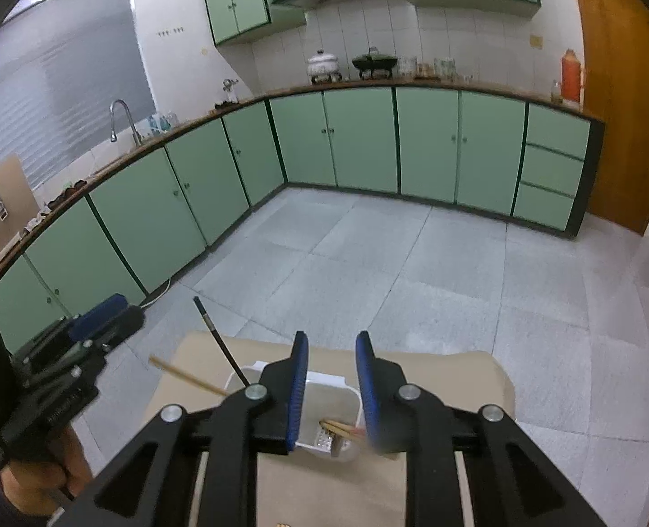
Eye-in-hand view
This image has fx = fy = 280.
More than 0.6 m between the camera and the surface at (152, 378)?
Yes.

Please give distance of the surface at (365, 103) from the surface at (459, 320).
1.29 m.

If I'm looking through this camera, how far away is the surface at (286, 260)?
1.48 m.

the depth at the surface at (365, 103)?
1.43 m.

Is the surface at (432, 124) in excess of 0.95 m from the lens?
Yes.

